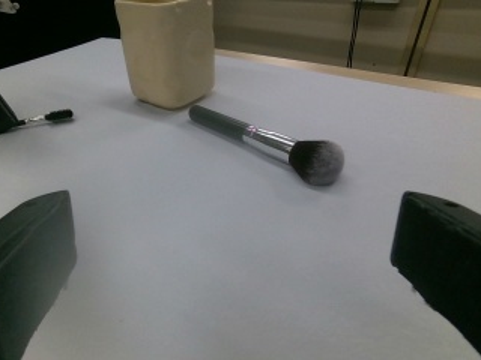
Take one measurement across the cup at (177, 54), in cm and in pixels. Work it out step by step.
Physical size ≈ 9.4 cm
Opposite edges: (125, 54), (212, 54)
Size in the image = 212 - 125 = 87 px
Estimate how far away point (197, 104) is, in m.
0.371
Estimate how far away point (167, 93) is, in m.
0.347
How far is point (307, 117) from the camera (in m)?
0.334
